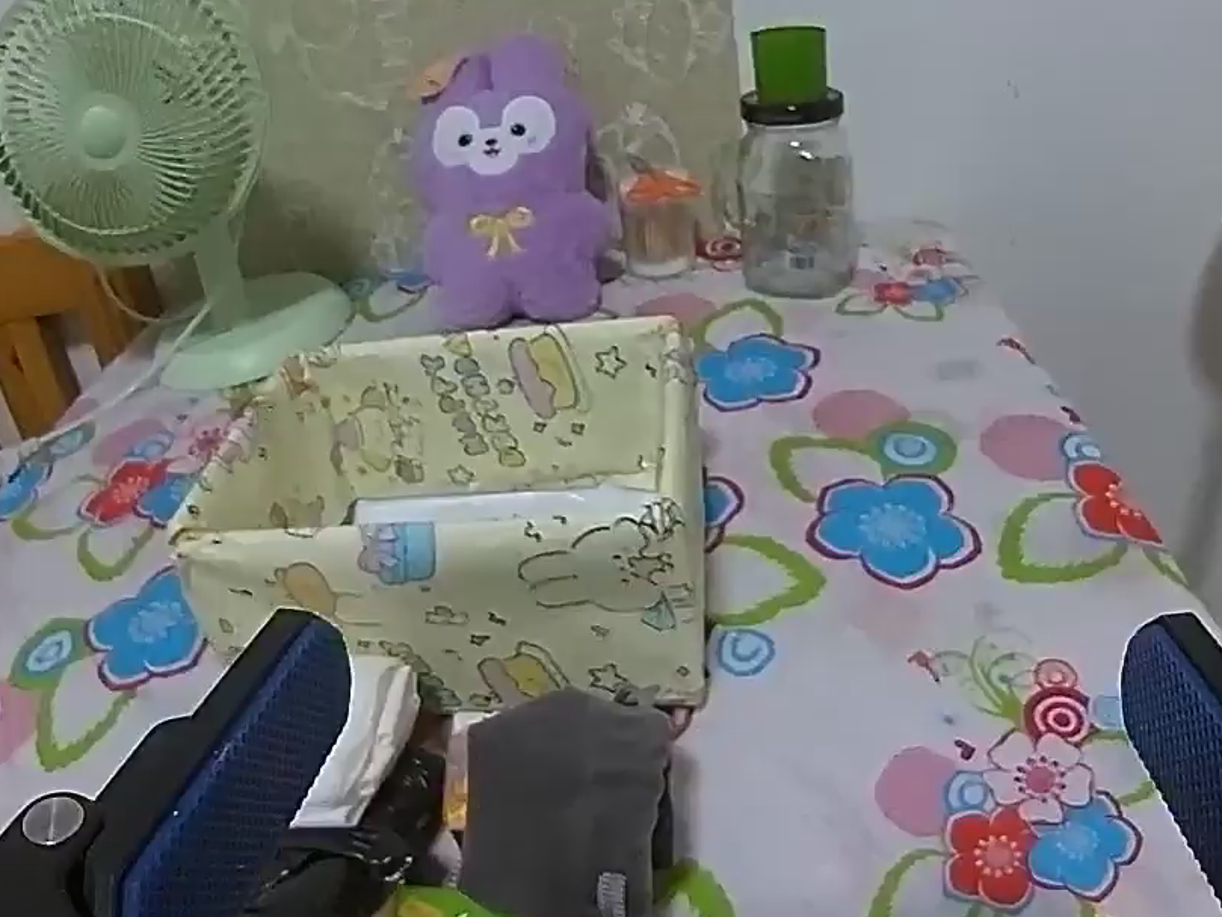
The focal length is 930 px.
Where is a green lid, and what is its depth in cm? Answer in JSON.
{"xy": [787, 58], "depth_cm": 59.4}
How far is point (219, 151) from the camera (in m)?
0.520
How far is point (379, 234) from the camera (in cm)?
75.9
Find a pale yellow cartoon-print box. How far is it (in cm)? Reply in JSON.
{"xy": [570, 583], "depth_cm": 30.3}
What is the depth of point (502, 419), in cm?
43.6
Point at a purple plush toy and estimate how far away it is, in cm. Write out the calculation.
Location: (518, 228)
Opposite edges: (418, 190), (587, 173)
Span in the image = √((587 - 418)² + (190 - 173)²) = 170 px
Real span ≈ 12.5 cm
Depth = focal length · real span / span in the image = 930 · 12.5 / 170 = 68.4 cm
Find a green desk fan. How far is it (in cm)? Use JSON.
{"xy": [117, 85], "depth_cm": 46.6}
